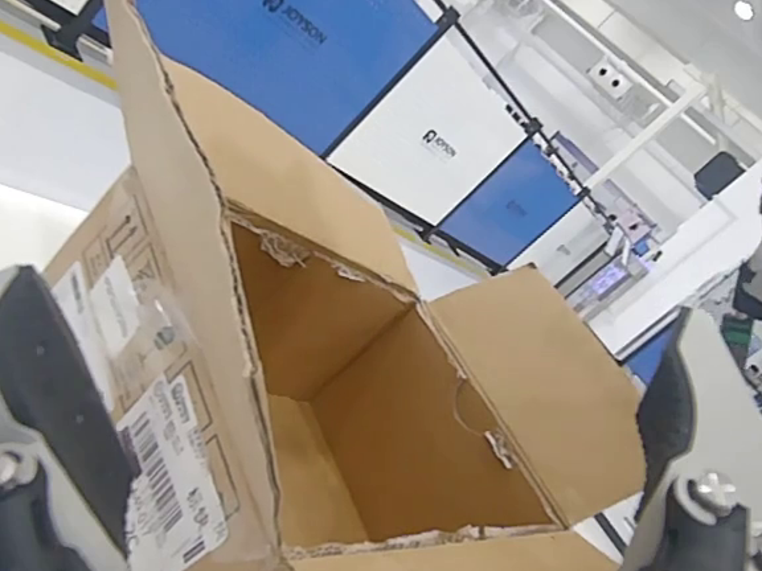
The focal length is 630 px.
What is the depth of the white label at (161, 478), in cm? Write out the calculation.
Physical span: about 7.5 cm
Edges: (141, 397), (184, 569)
Apparent span = sqrt((184 - 141)^2 + (569 - 397)^2) = 177 px
Distance = focal length * physical span / apparent span = 630 * 7.5 / 177 = 26.7 cm
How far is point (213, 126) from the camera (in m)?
0.453
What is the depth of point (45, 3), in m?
2.179
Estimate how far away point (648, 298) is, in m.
6.729
